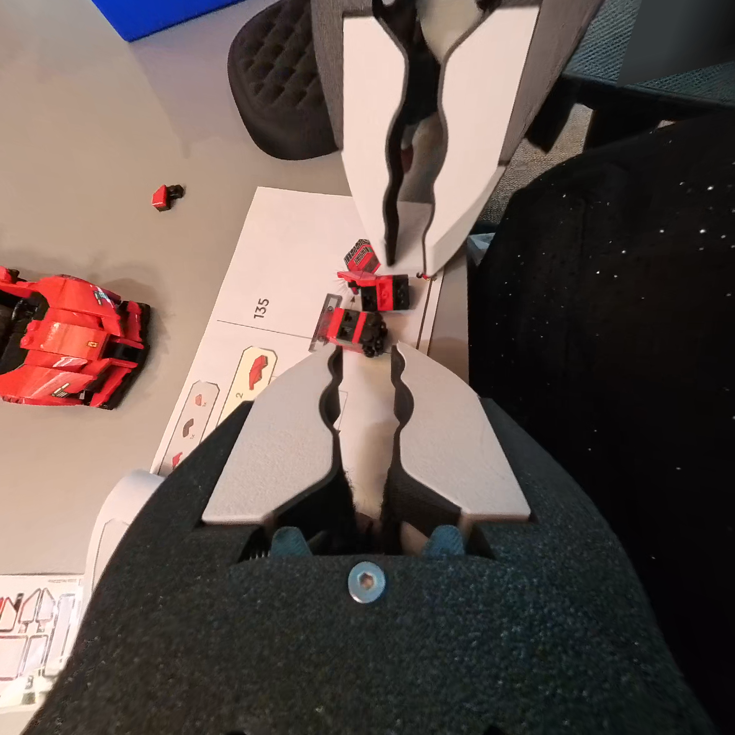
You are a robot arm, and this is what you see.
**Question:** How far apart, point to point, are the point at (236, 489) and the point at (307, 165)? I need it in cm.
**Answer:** Approximately 21 centimeters.

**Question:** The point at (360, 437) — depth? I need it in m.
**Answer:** It's about 0.15 meters away.

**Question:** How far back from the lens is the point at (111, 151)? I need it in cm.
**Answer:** I'd estimate 23 centimeters.

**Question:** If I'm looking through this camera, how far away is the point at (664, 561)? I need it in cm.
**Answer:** 11 centimeters from the camera.

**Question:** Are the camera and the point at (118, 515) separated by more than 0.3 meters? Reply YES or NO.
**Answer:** NO

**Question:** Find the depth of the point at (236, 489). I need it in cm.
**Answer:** Somewhere near 7 centimeters.

